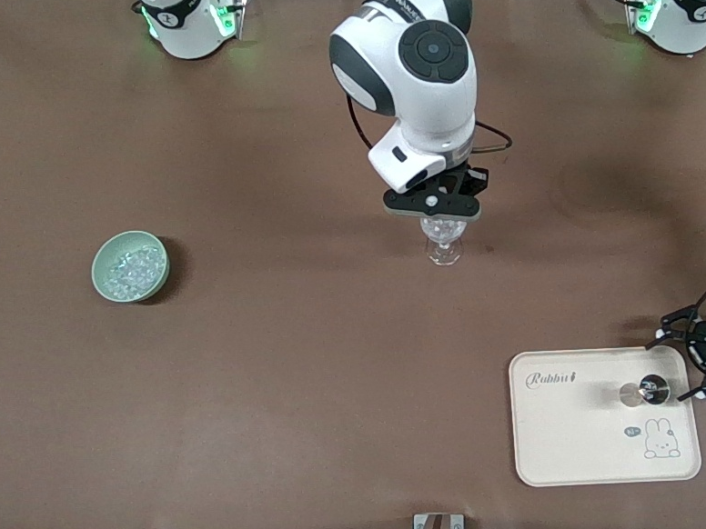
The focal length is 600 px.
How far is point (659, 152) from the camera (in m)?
1.196
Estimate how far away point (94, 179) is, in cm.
120.6
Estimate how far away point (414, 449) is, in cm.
101.1
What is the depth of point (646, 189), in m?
1.170
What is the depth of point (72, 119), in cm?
125.5
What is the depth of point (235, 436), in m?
1.024
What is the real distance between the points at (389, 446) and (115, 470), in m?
0.462
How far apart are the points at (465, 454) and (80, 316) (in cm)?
74.0
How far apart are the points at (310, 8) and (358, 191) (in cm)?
46.5
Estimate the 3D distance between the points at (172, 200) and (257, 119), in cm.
23.5
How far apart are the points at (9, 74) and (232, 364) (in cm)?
83.3
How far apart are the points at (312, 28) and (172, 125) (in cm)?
36.6
